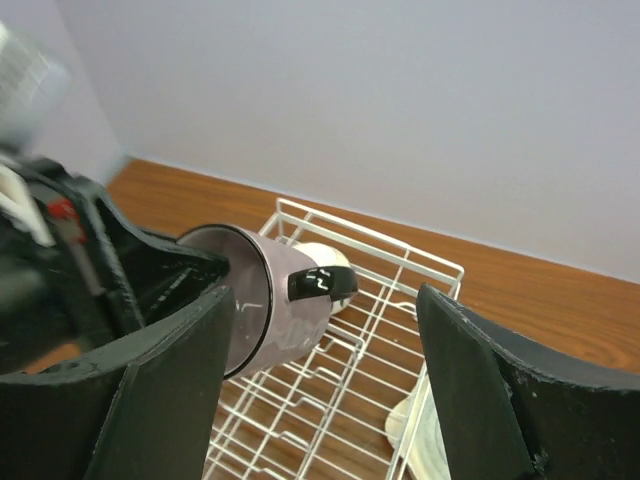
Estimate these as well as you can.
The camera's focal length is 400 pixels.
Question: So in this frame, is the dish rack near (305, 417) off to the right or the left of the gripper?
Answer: left

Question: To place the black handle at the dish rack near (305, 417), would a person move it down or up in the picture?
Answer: down

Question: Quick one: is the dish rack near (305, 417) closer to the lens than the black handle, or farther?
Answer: farther

